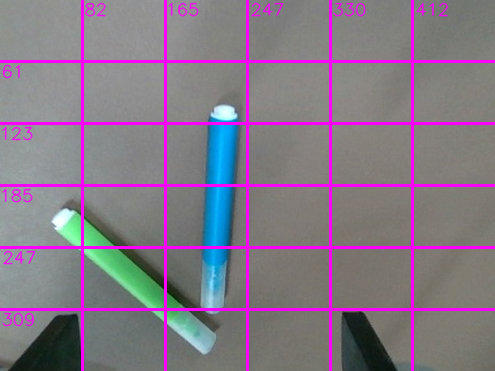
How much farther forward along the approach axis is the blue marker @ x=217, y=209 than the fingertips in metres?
Still 0.104m.

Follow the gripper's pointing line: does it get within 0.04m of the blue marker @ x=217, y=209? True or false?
true

